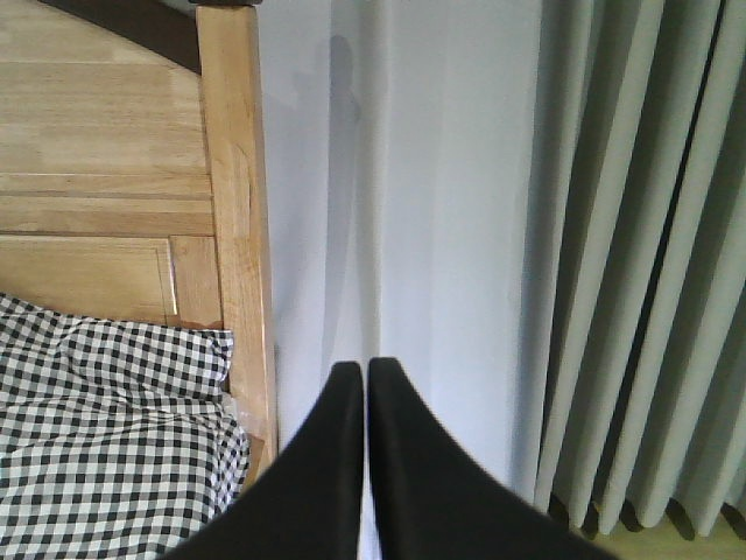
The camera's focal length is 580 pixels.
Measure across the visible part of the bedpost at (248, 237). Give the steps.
Actual size ≈ 7.1 cm
Endpoints: (217, 239), (267, 236)
Size in the image = √((267 − 217)² + (239 − 236)²) = 50 px
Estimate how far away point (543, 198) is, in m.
0.971
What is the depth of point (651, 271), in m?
1.014
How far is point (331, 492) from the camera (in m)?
0.072
